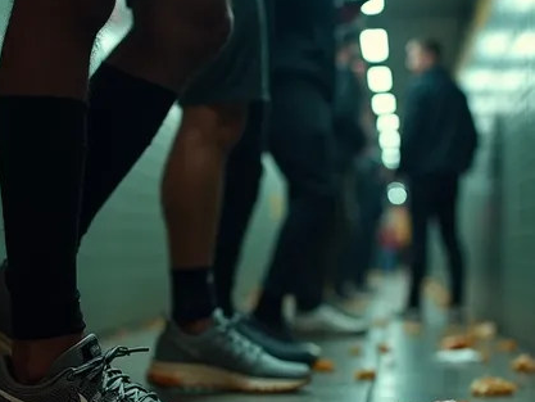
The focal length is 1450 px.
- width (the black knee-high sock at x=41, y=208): 0.3 ft
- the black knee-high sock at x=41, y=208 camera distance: 5.3 ft
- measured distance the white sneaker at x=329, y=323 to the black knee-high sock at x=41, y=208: 8.0 ft
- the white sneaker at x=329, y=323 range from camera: 13.1 ft
